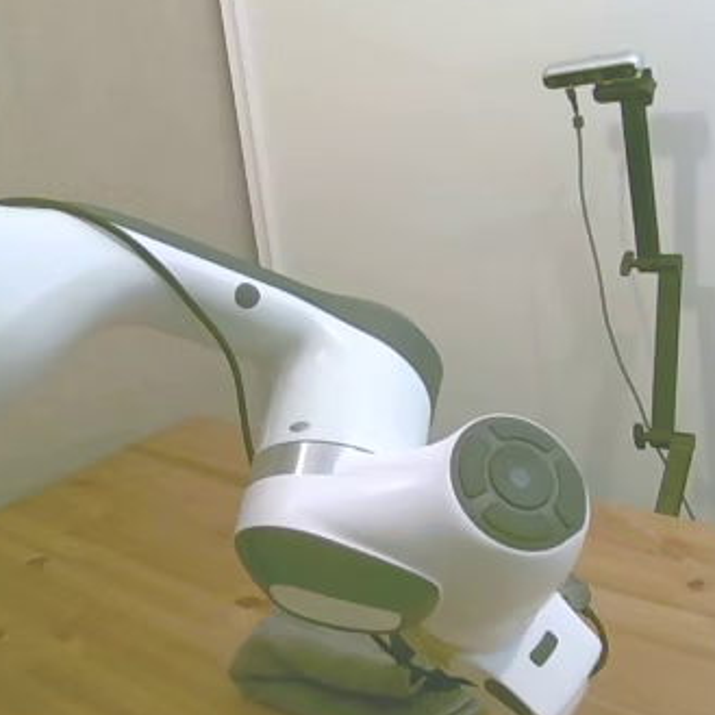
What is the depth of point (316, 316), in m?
0.48
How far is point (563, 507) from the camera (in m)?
0.40
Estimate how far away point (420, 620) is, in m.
0.44
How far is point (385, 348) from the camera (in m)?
0.48
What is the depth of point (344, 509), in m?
0.41
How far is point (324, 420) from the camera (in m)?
0.45
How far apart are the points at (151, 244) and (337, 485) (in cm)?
15.4
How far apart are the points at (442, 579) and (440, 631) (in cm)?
7.7
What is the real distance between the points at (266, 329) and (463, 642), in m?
0.21
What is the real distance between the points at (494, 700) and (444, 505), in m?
0.24
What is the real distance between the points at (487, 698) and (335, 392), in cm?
25.7
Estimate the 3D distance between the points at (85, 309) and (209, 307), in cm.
7.8
